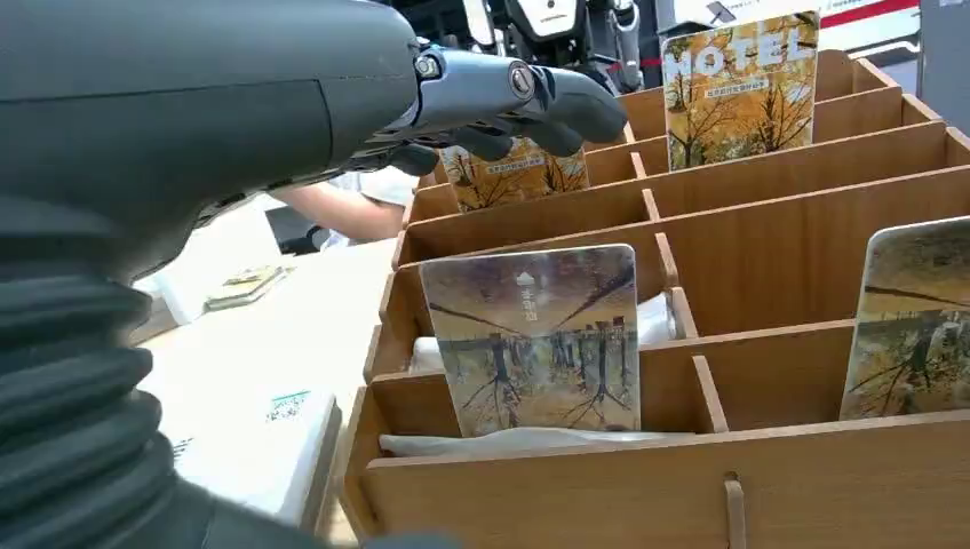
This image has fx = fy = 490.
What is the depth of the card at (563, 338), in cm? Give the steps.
Real size ≈ 5.0 cm
Edges: (438, 344), (637, 336)
Size in the image = √((637 - 438)² + (344 - 336)²) = 199 px
Depth = focal length · real size / size in the image = 490 · 5.0 / 199 = 12.3 cm
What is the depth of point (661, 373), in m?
0.13
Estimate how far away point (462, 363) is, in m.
0.13
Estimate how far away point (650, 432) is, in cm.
13.1
